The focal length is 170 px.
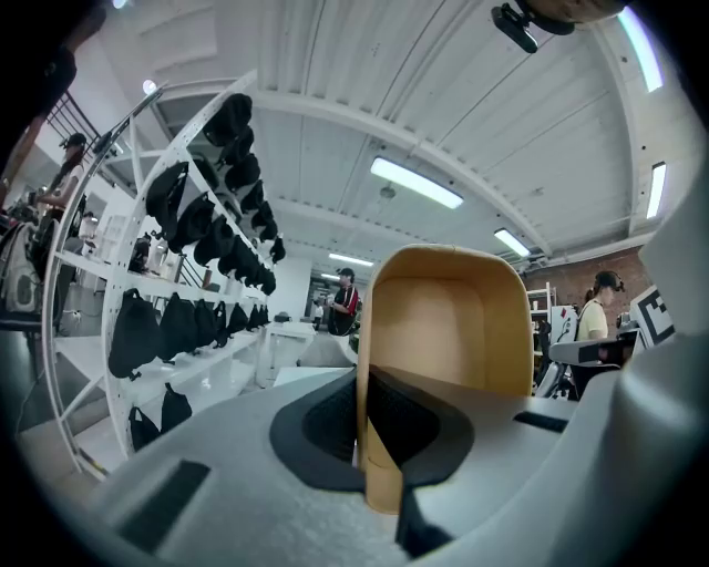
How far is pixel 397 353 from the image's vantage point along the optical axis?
0.13 meters

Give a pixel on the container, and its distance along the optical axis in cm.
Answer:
[449,333], 13.9 cm

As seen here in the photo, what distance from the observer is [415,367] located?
131mm

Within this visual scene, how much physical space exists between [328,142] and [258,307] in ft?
6.56

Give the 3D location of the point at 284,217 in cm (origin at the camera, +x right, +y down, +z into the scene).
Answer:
(-159.8, -140.7, 323.6)

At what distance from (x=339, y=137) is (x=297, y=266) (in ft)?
13.18

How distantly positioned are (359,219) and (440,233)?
1.65 m

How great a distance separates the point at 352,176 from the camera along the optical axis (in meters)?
2.08

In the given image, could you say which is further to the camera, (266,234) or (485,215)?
(485,215)

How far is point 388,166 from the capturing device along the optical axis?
1.46 meters

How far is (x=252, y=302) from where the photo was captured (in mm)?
1382

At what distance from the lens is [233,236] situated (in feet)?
2.29

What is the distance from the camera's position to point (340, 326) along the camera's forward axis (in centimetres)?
215.2

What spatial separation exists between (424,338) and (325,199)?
2980 millimetres

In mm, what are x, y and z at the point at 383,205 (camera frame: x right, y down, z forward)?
(391, -1277, 2558)

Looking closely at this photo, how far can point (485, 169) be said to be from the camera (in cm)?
148.7

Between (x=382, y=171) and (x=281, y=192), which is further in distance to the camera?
(x=281, y=192)

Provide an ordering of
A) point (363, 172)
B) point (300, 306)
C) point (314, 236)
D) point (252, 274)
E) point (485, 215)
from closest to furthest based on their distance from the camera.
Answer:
1. point (252, 274)
2. point (363, 172)
3. point (485, 215)
4. point (314, 236)
5. point (300, 306)
